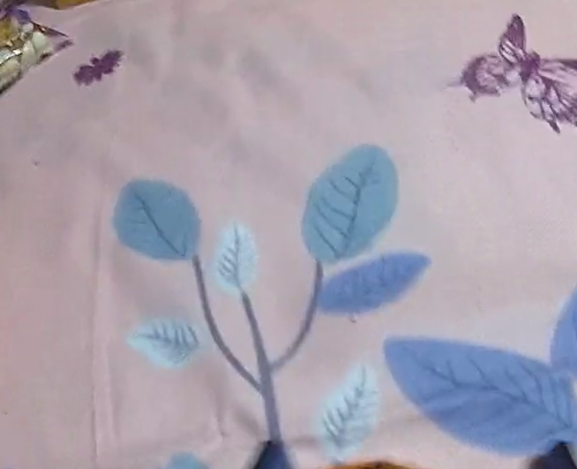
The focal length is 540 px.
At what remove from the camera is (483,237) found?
0.495ft

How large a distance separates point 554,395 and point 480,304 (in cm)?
3.2

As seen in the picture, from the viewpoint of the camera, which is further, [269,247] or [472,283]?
[269,247]

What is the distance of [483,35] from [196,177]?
131mm

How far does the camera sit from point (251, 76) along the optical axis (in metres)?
0.22

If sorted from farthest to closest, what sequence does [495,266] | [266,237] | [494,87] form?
[494,87], [266,237], [495,266]

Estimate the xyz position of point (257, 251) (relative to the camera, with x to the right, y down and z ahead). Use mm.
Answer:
(-9, 5, 163)

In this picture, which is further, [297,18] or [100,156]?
[297,18]

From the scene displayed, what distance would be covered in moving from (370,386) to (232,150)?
0.10m

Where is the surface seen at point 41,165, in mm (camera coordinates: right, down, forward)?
(-105, -31, 212)

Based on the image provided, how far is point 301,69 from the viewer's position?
0.21m

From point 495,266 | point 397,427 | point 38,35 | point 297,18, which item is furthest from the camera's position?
point 38,35

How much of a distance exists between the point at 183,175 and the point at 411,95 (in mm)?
86

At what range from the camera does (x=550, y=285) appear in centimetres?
13.7

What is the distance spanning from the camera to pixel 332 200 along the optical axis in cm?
16.9

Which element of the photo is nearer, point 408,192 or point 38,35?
point 408,192

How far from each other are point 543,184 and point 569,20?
0.11 meters

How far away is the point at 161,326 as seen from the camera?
154 mm

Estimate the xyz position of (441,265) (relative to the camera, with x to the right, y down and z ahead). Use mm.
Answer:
(43, 8, 147)

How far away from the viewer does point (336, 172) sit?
0.17 m

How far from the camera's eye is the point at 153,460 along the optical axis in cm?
13.0

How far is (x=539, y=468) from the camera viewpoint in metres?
0.11

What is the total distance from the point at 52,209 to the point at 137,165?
3.7cm
